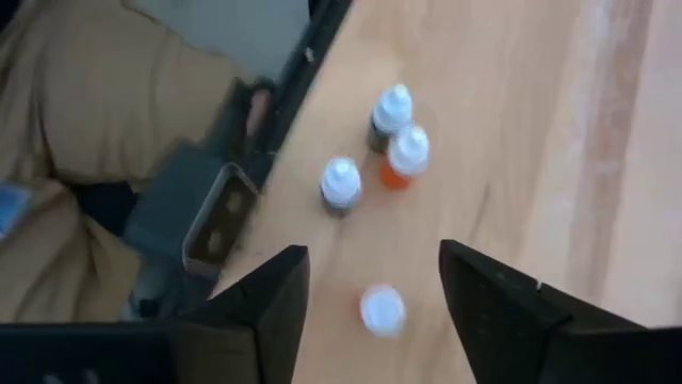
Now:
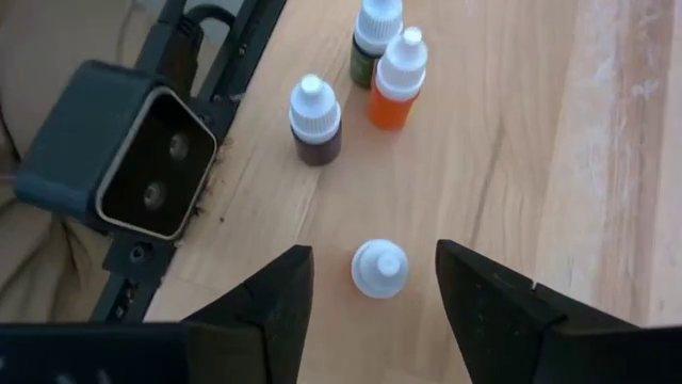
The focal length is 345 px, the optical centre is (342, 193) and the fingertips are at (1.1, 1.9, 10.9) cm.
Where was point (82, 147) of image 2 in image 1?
[174, 208]
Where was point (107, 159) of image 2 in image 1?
[191, 218]
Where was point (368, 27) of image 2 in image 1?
[384, 116]
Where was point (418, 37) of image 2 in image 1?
[422, 137]
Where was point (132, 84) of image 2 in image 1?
[210, 163]
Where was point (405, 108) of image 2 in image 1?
[409, 181]
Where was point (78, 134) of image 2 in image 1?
[171, 198]
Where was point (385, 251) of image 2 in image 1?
[388, 294]
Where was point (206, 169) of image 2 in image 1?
[248, 215]
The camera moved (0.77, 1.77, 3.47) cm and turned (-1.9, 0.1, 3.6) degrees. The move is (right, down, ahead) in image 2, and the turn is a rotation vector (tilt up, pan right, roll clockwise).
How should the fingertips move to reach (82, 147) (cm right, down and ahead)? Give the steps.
Match in image 1: (174, 208)
Lens distortion: small
Without the rotation = (174, 208) rotated by (1.9, -0.1, -3.6) degrees = (174, 207)
Parallax in x = 174 - 82 = 92 px
Pixels from centre = 174 - 342 = -168 px
Depth = (focal length * move right - pixels from centre * move ahead) / parallax = (345 * 0.77 - (-168) * 3.47) / 92 = (265.65 - (-582.96)) / 92 = 848.61 / 92 = 9.2 cm
Right of the camera = (x - centre x) * depth / focal length = (82 - 342) * 9.2 / 345 = -6.9 cm
Down from the camera = (y - centre y) * depth / focal length = (147 - 193) * 9.2 / 345 = -1.2 cm
Offset = (right, down, depth) - fingertips = (-6.9, -1.2, 9.2) - (1.1, 1.9, 10.9) = (-8.0, -3.1, -1.7) cm
Is that point where the fingertips would close? no
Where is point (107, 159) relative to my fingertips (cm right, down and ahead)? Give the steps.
Match in image 1: (191, 218)
Lens distortion: small
Without the rotation = (191, 218) rotated by (1.9, -0.1, -3.6) degrees = (192, 216)
Parallax in x = 192 - 107 = 85 px
Pixels from centre = 192 - 342 = -150 px
Depth = (focal length * move right - pixels from centre * move ahead) / parallax = (345 * 0.77 - (-150) * 3.47) / 85 = (265.65 - (-520.5)) / 85 = 786.15 / 85 = 9.2 cm
Right of the camera = (x - centre x) * depth / focal length = (107 - 342) * 9.2 / 345 = -6.3 cm
Down from the camera = (y - centre y) * depth / focal length = (159 - 193) * 9.2 / 345 = -0.9 cm
Offset = (right, down, depth) - fingertips = (-6.3, -0.9, 9.2) - (1.1, 1.9, 10.9) = (-7.4, -2.8, -1.7) cm
Is that point where the fingertips would close? no
